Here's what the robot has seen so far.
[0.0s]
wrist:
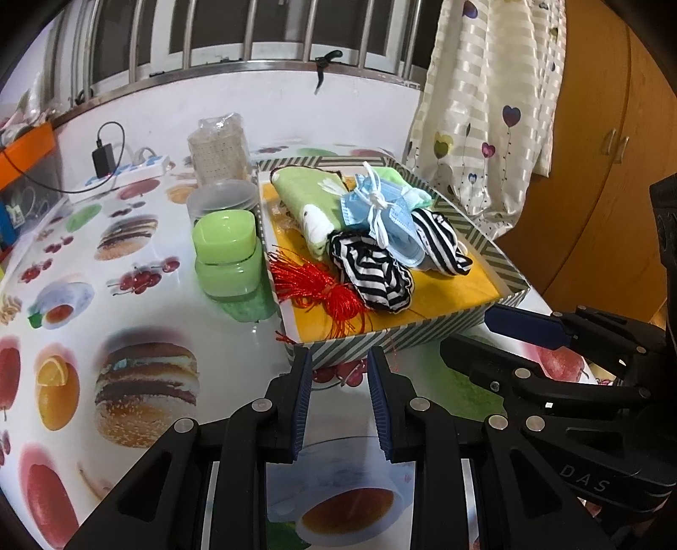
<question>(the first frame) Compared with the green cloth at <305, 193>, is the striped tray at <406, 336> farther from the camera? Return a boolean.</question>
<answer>false</answer>
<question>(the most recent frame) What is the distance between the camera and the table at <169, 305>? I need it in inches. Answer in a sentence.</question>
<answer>From the lens, the table at <169, 305> is about 7.4 inches away.</answer>
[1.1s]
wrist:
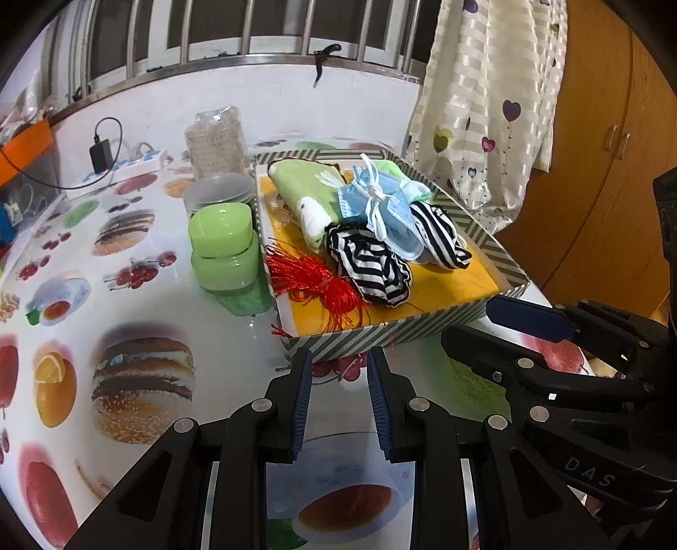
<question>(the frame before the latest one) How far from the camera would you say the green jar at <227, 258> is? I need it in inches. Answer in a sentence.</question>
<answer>From the lens, the green jar at <227, 258> is about 6.6 inches away.</answer>
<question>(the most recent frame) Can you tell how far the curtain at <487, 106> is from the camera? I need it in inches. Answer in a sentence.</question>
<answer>The depth of the curtain at <487, 106> is 20.5 inches.</answer>
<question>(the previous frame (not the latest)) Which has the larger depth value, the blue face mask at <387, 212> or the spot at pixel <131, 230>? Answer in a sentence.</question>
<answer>Of the blue face mask at <387, 212> and the spot at pixel <131, 230>, the one farther from the camera is the spot at pixel <131, 230>.</answer>
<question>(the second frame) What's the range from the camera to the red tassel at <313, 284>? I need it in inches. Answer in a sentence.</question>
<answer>Measured from the camera, the red tassel at <313, 284> is 7.5 inches away.</answer>
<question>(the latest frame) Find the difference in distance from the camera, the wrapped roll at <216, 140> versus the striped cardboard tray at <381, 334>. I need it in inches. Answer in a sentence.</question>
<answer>The additional distance from the camera to the wrapped roll at <216, 140>, beyond the striped cardboard tray at <381, 334>, is 1.8 inches.</answer>
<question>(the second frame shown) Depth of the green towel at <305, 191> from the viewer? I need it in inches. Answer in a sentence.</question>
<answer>The green towel at <305, 191> is at a depth of 8.2 inches.</answer>
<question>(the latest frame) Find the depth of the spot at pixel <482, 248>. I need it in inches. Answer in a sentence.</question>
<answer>The range from the camera to the spot at pixel <482, 248> is 10.1 inches.</answer>
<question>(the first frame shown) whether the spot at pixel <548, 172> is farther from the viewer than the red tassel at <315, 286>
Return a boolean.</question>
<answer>true</answer>
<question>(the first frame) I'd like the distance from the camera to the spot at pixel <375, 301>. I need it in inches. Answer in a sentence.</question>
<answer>The distance between the lens and the spot at pixel <375, 301> is 7.7 inches.</answer>
